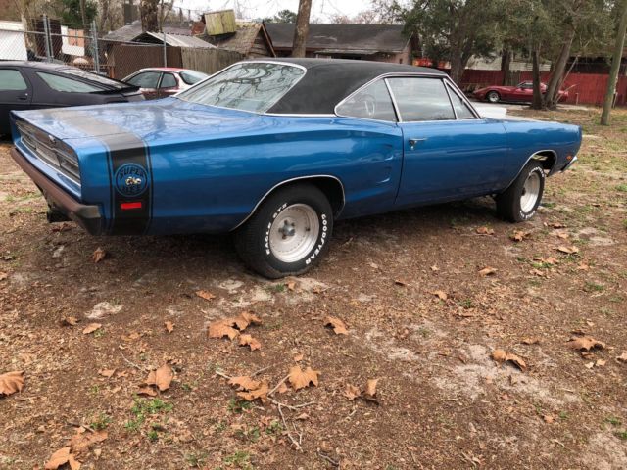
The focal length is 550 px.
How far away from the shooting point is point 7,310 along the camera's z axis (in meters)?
3.39

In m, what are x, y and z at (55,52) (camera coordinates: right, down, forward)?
(-12.61, -8.92, 26.95)

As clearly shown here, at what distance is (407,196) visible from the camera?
15.0 ft

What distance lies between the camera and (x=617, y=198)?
736 cm

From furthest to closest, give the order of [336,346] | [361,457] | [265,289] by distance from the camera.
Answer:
[265,289]
[336,346]
[361,457]

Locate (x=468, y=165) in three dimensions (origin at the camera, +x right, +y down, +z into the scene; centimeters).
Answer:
(139, -62, 495)

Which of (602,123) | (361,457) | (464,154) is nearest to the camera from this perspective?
(361,457)

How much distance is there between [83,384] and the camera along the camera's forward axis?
9.09 ft

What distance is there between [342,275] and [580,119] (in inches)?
763

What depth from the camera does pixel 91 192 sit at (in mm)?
2965

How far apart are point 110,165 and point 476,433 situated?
2.31 metres

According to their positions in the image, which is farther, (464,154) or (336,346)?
(464,154)

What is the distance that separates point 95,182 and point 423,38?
29.0m

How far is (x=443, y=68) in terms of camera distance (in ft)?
128

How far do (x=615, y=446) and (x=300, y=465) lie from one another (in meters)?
1.52

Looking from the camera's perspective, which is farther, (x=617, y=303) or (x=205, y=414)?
(x=617, y=303)

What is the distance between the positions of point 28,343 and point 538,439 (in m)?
2.72

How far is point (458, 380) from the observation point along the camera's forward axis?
3055mm

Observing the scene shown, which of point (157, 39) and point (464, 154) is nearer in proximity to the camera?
point (464, 154)

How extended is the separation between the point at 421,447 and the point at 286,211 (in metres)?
1.94

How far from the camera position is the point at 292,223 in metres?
4.09

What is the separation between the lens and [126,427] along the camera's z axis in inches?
98.5

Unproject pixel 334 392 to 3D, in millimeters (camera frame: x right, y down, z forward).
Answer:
(110, 819, 2873)
